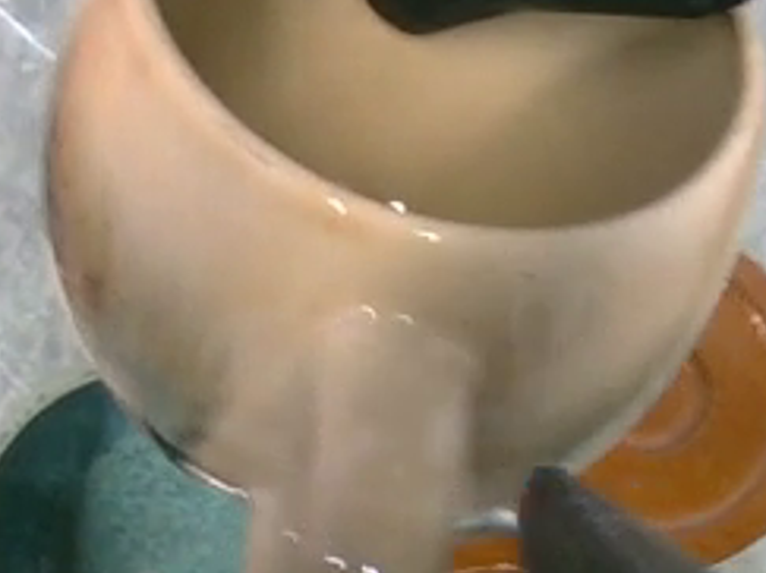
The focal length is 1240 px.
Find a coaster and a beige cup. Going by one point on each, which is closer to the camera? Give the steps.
Coaster: at (713, 470), depth ~ 37.4 cm
Beige cup: at (389, 272), depth ~ 13.9 cm
Depths: 13.9 < 37.4
Closer to the camera: beige cup
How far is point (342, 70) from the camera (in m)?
0.209
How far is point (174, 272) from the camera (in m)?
0.152
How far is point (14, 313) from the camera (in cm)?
38.5
